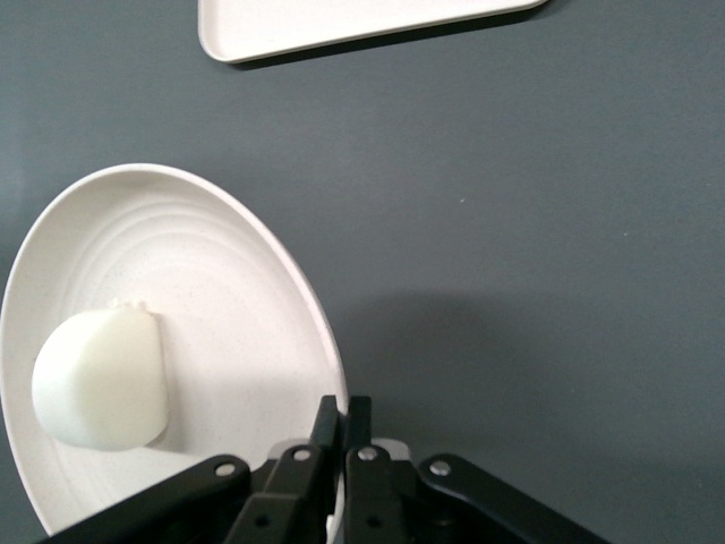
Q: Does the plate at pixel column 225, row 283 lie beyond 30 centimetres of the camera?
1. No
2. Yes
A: 1
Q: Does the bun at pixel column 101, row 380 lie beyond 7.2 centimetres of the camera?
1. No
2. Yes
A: 2
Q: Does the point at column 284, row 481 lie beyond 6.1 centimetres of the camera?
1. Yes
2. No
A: 1
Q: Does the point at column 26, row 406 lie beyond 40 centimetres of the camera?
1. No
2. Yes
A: 1
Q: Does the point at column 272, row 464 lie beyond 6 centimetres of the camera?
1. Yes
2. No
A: 1
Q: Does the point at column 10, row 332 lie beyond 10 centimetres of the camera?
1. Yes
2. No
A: 1
